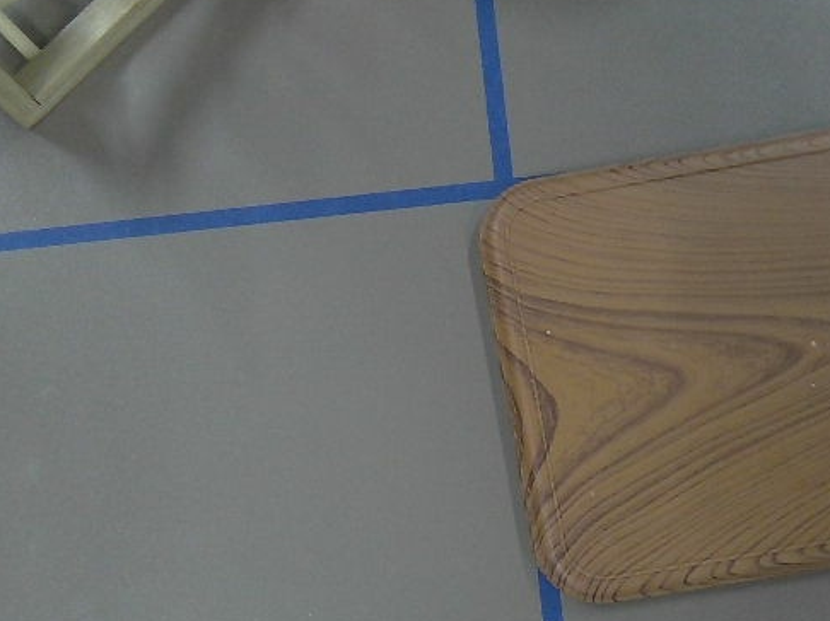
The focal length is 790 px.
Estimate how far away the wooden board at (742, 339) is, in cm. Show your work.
True size ≈ 21.4 cm
Edge pixels: (710, 152), (783, 574)
Apparent size = sqrt((783 - 710)^2 + (574 - 152)^2) = 428 px
Distance = focal length * true size / apparent size = 790 * 21.4 / 428 = 39.5 cm
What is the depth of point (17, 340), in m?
0.428
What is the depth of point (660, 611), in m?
0.397
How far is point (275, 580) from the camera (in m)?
0.409
